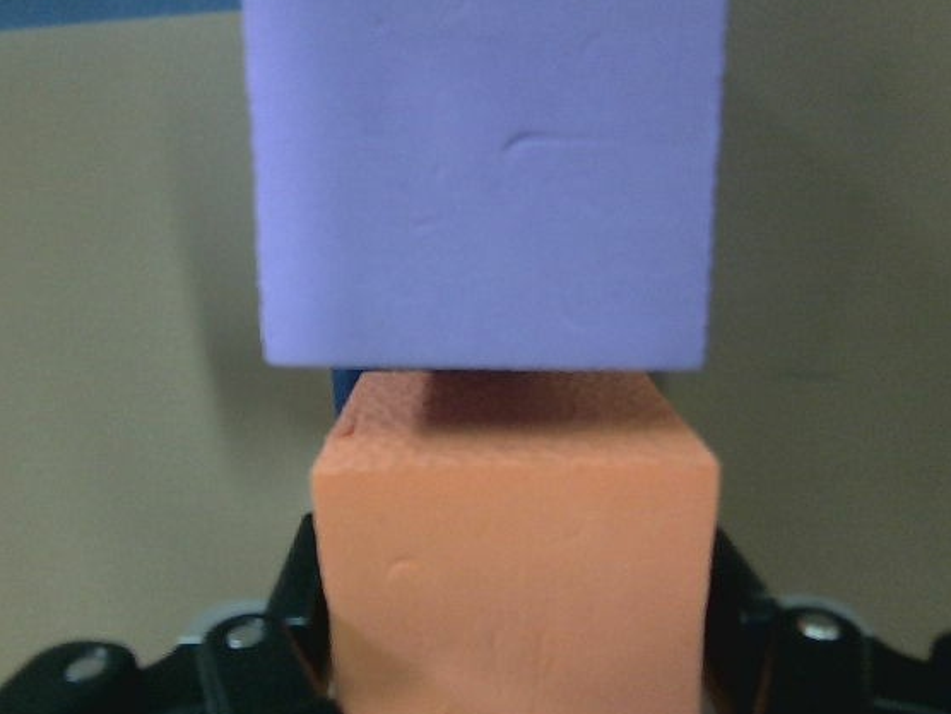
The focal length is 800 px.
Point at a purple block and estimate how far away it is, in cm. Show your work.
Position in the image: (488, 120)
Opposite edges: (255, 157), (714, 157)
Apparent span = 714 − 255 = 459 px
True span ≈ 5.7 cm
Depth = focal length × true span ÷ apparent span = 800 × 5.7 ÷ 459 = 9.9 cm
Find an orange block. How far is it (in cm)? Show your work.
Position in the image: (513, 523)
Opposite edges: (322, 569), (707, 569)
Apparent span = 707 − 322 = 385 px
True span ≈ 5.5 cm
Depth = focal length × true span ÷ apparent span = 800 × 5.5 ÷ 385 = 11.4 cm
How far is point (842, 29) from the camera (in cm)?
15.6
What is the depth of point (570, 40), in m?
0.095
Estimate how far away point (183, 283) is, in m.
0.172
